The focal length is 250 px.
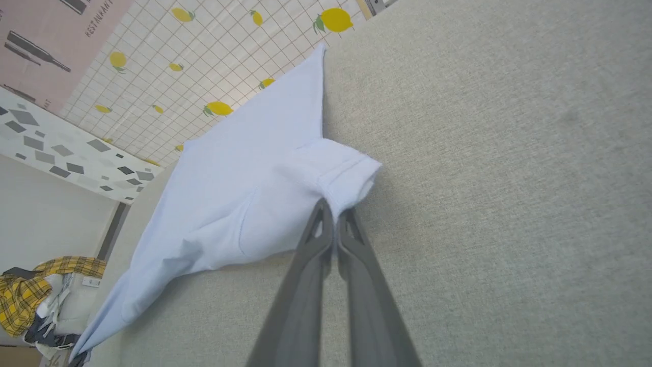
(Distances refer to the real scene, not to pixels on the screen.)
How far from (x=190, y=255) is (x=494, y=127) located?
0.331 meters

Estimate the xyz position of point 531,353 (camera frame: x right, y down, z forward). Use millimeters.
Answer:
(111, 94, 131)

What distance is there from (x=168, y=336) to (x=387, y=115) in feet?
1.234

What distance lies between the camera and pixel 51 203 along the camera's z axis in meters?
1.566

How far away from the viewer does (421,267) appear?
17.7 centimetres

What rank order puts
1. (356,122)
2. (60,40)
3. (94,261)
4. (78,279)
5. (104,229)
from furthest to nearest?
(104,229)
(94,261)
(78,279)
(60,40)
(356,122)

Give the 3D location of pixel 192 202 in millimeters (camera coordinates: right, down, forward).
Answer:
(-202, 31, 375)

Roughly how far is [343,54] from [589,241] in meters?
0.344

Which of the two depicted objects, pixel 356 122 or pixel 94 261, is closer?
pixel 356 122

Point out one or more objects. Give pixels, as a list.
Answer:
- crumpled plaid cloth (30, 290)

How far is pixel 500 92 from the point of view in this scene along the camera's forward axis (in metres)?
0.201

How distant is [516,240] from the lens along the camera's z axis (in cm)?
15.6

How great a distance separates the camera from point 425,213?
19.1 centimetres

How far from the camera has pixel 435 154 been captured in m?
0.208

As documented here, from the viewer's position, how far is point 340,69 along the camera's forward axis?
1.142 ft

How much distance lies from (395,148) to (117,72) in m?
1.131

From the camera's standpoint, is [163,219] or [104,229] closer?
[163,219]

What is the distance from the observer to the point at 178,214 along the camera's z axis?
384mm
